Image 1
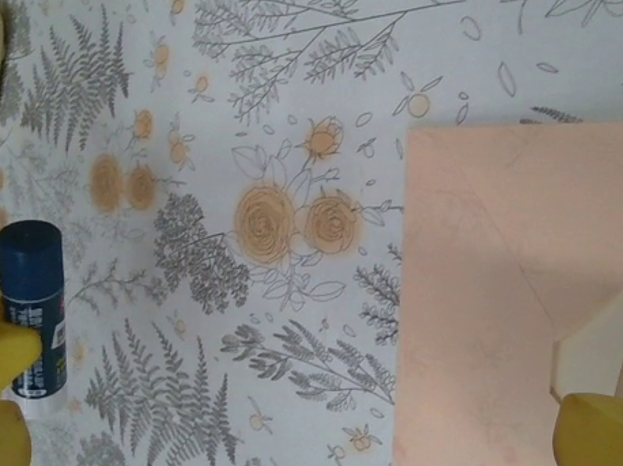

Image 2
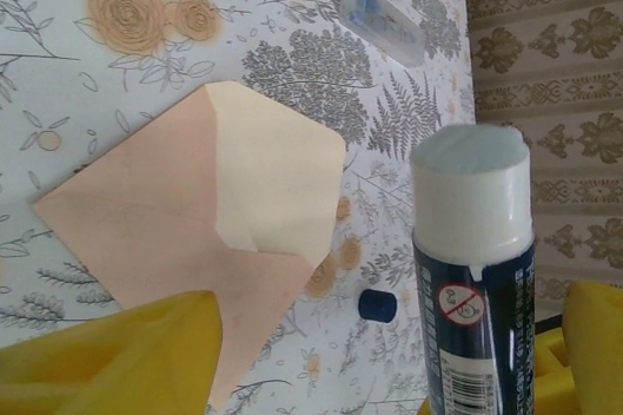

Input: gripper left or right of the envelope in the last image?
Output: right
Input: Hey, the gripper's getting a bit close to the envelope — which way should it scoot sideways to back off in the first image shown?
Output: left
